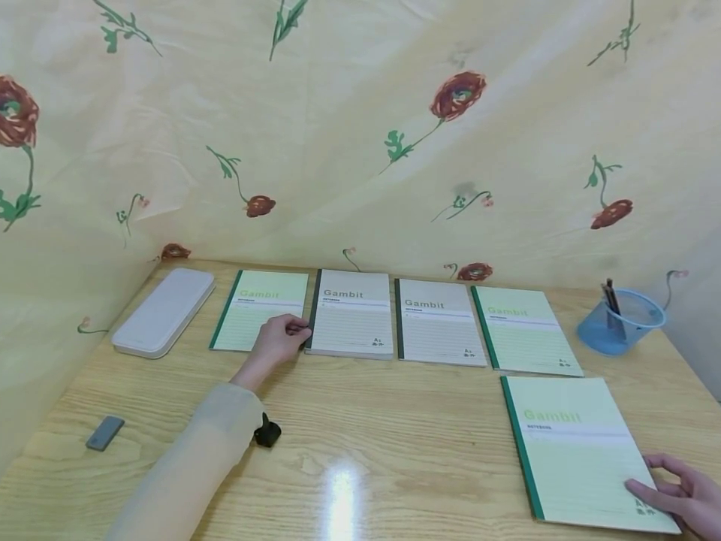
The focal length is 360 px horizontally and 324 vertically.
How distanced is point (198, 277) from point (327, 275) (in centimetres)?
25.4

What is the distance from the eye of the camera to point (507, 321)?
674mm

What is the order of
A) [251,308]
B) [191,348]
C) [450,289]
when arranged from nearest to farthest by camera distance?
[191,348] → [251,308] → [450,289]

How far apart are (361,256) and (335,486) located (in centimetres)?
43.7

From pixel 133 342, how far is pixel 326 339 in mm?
321

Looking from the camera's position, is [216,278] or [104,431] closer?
[104,431]

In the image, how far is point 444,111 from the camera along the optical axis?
50.7 centimetres

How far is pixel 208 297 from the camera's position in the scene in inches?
25.95

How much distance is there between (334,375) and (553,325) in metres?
0.415

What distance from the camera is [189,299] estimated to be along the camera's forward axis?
63.9 cm

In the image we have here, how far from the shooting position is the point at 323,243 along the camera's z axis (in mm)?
704

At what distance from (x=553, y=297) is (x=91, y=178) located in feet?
2.693

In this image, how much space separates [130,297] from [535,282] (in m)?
0.802

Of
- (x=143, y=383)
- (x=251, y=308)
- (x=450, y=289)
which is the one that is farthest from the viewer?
(x=450, y=289)

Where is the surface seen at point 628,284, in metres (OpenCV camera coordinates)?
(0.533, 0.031, 0.745)

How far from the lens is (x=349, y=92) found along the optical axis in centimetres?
48.1

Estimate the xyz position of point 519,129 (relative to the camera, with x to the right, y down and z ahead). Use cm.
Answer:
(22.3, -22.0, 51.6)

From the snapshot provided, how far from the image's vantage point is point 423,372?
1.910 ft

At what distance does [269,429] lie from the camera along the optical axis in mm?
467

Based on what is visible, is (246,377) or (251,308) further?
(251,308)

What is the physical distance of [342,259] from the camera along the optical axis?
0.740 m

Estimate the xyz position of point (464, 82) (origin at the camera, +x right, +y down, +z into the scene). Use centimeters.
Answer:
(13.7, -27.6, 48.0)

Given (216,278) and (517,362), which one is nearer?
(517,362)
